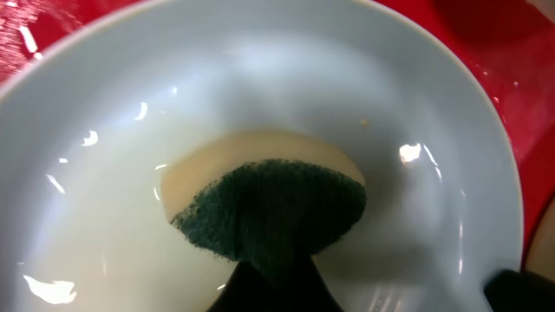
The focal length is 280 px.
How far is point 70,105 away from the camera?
0.076 m

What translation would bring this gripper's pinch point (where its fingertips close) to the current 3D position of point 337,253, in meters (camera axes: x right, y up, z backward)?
(0.024, -0.003, -0.013)

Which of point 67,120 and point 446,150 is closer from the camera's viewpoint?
point 67,120

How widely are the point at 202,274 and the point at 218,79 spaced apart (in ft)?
0.212

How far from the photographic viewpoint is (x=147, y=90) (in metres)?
0.080

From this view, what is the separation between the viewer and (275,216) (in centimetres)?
7.4

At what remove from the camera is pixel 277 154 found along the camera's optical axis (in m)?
0.087

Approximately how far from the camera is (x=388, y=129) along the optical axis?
0.103 m

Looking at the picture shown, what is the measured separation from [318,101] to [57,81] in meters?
0.075

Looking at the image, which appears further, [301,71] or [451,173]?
[451,173]

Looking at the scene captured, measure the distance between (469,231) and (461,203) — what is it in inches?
0.56

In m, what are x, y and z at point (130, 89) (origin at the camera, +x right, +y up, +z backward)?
(-0.041, 0.019, -0.078)

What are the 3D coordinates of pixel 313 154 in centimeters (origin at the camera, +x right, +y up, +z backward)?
(1.2, 0.1, -9.4)

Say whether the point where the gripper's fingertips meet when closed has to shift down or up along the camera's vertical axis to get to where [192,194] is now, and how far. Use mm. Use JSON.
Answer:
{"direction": "up", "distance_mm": 23}

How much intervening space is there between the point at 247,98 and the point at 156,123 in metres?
0.028

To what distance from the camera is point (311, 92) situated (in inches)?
3.64

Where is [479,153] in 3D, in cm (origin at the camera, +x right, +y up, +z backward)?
(8.2, 0.1, -11.4)

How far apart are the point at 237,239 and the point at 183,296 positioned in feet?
0.127

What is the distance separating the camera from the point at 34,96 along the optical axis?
0.073 meters

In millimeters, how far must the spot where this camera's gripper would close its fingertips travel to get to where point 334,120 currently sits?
51

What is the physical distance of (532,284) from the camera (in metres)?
0.103

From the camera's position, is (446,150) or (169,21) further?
(446,150)

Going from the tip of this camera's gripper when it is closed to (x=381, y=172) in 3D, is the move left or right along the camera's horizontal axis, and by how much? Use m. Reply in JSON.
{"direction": "right", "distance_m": 0.040}

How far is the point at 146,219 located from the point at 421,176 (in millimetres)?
102

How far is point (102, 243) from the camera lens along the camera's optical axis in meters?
0.085
